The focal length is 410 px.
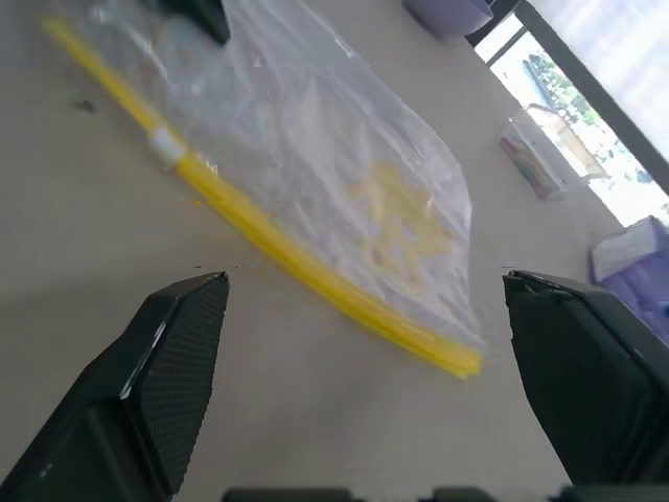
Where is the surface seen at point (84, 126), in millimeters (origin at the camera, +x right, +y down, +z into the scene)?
(-94, -49, 154)

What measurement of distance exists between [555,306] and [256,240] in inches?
4.87

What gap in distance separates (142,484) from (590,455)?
0.073 meters

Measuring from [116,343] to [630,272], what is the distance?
0.419m

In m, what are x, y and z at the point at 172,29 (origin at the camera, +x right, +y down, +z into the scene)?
(-0.083, -0.118, 0.213)

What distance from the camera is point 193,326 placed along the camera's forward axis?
79 millimetres

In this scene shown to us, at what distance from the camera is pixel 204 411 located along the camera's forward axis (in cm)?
8.5

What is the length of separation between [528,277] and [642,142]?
34.31 inches

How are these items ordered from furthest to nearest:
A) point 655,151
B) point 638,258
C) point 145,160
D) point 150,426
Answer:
point 655,151 > point 638,258 > point 145,160 > point 150,426

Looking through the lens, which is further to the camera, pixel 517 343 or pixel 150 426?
pixel 517 343

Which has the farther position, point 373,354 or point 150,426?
point 373,354

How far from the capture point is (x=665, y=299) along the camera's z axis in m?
0.348

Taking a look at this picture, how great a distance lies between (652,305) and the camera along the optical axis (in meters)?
0.354

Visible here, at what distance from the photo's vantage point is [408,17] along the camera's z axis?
1.731ft

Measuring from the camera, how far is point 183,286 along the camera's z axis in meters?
0.084

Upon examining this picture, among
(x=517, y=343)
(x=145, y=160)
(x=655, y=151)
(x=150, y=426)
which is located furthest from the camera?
(x=655, y=151)

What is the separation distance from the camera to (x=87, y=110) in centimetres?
15.8

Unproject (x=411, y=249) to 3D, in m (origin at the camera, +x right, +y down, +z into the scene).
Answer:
(0.047, -0.002, 0.238)

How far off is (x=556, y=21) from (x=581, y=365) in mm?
973

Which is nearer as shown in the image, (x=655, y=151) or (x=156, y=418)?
(x=156, y=418)

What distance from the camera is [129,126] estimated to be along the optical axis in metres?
0.165

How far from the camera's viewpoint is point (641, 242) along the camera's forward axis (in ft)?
1.259

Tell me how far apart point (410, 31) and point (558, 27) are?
503 millimetres
